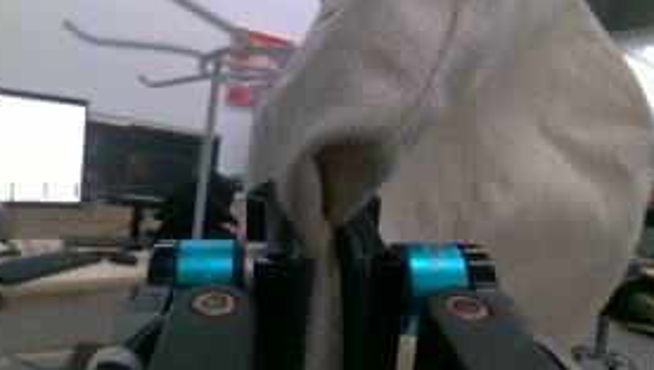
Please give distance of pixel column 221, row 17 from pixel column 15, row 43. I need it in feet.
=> 4.1 ft
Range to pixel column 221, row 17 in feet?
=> 10.9 ft
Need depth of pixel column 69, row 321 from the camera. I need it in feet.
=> 5.7 ft
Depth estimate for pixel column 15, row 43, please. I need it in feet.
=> 8.5 ft
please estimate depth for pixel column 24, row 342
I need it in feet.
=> 5.2 ft
